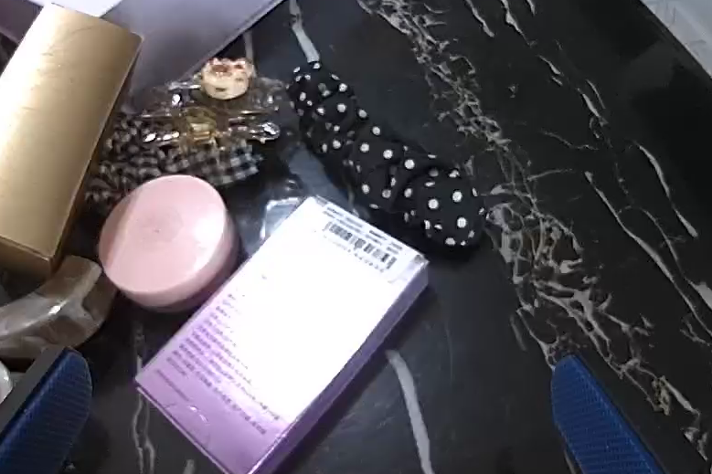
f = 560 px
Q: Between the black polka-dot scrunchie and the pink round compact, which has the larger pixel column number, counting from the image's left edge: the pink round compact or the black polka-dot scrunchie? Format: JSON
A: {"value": "the black polka-dot scrunchie"}
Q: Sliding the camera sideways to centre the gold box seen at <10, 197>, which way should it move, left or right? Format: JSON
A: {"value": "left"}
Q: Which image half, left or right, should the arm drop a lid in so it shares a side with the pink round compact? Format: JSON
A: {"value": "left"}
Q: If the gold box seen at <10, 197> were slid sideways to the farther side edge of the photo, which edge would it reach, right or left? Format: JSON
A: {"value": "right"}
